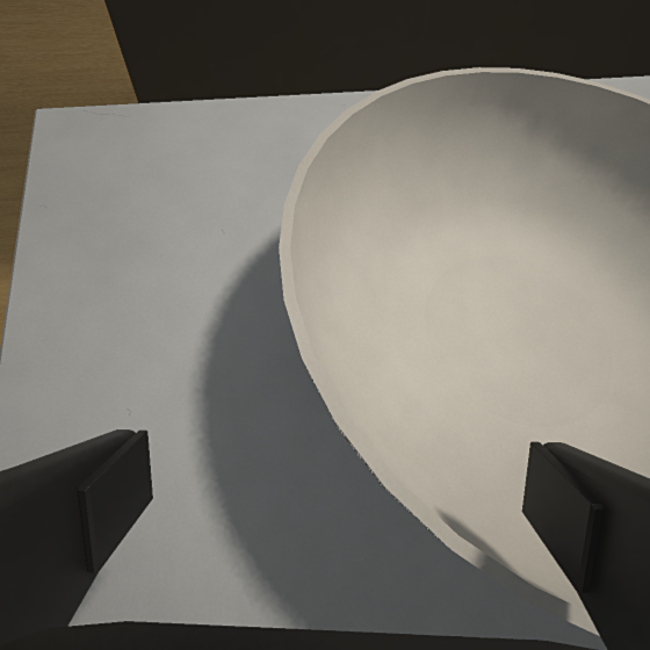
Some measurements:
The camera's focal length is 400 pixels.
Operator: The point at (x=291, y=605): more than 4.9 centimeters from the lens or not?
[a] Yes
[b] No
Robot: a
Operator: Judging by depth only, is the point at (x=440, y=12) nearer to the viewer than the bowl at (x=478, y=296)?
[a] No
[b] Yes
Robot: a
